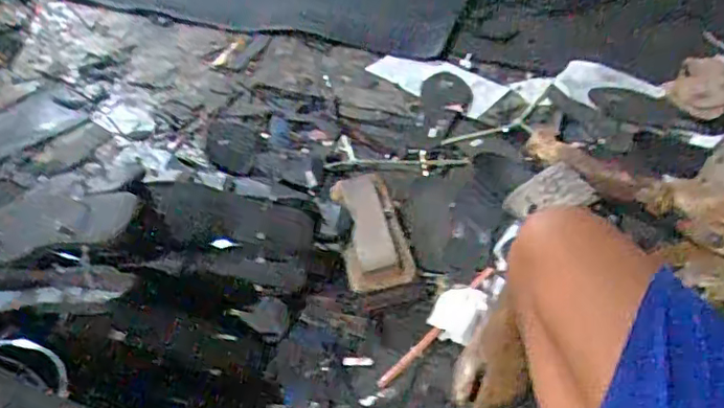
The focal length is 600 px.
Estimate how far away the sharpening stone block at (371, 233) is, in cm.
84.5
